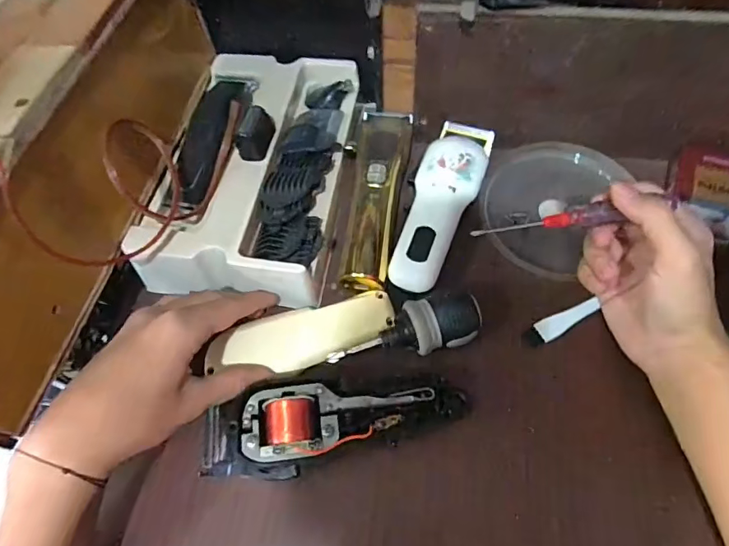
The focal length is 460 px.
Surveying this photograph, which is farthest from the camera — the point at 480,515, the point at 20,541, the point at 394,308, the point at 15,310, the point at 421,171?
the point at 421,171

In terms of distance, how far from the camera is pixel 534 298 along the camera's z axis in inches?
13.98

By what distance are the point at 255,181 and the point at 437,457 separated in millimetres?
238

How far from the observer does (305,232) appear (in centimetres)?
33.5

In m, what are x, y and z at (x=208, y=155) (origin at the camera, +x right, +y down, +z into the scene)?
(-0.125, -0.094, 0.371)

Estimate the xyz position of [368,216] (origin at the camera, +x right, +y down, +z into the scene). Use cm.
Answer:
(0.3, -4.4, 36.4)

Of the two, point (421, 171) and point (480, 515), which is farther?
point (421, 171)

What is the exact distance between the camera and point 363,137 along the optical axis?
406 mm

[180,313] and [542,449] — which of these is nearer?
[180,313]

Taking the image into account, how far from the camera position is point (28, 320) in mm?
266

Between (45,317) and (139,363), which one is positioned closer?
(139,363)

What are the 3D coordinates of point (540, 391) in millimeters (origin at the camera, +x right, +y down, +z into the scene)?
(123, 83, 322)

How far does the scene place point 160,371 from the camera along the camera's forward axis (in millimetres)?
250

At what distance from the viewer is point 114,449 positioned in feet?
0.768

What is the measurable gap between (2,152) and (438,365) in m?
0.280

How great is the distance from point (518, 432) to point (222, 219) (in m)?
0.254

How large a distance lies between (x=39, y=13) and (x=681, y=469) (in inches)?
19.53

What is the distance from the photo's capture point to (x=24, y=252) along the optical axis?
258 millimetres

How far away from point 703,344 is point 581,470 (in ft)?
0.351

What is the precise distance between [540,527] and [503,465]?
0.130 ft

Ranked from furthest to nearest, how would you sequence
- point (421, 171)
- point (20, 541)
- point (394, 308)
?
point (421, 171)
point (394, 308)
point (20, 541)

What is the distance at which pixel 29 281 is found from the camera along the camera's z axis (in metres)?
0.264

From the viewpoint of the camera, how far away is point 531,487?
0.293 metres
